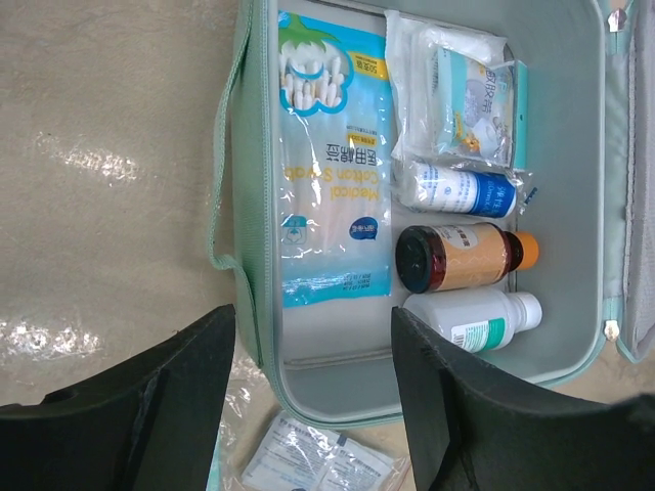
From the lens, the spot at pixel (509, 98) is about 0.28 m away.
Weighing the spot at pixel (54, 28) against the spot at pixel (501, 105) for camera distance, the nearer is the spot at pixel (54, 28).
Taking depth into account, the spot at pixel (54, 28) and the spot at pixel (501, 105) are 0.27 m apart.
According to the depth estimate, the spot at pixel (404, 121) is 0.26 m from the camera.
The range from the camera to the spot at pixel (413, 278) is 0.26 m.
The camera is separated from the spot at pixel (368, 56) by 0.26 m.
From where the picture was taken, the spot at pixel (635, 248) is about 0.25 m away.
